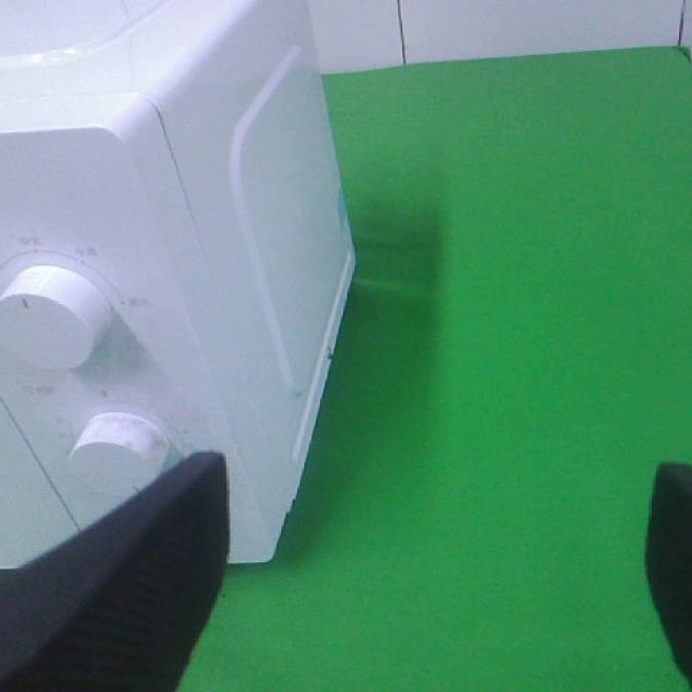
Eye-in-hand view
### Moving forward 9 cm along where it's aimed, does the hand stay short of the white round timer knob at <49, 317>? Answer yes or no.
yes

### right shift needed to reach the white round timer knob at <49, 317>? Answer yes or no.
no

